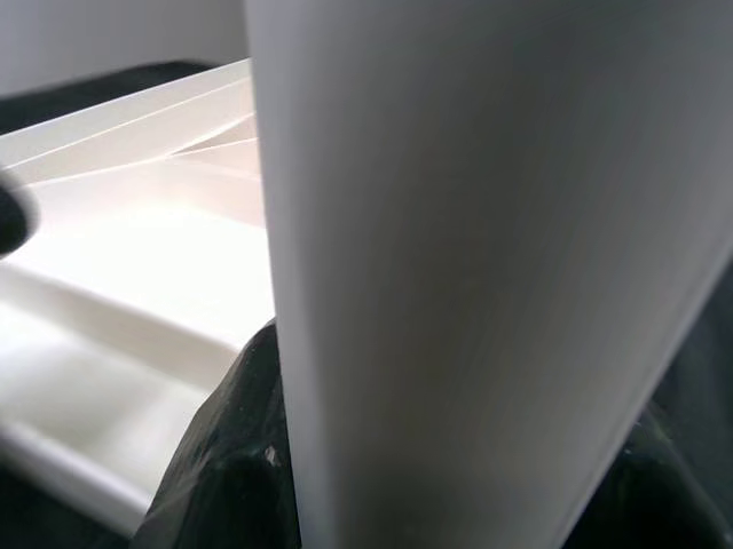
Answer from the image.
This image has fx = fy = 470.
The spot at pixel (541, 53) has a depth from the camera of 4.4 cm.
The z-distance from the camera to the spot at pixel (545, 30) is 4.3 cm.
Along the camera's viewing axis, the spot at pixel (495, 133) is 4.7 cm out.
The spot at pixel (613, 187) and the spot at pixel (281, 484) are 5.3 cm apart.
The spot at pixel (613, 187) sits 4.9 cm from the camera.
The distance from the camera to the spot at pixel (281, 484) is 5.9 cm.
From the viewpoint of this photo, the spot at pixel (691, 203) is 5.2 cm away.
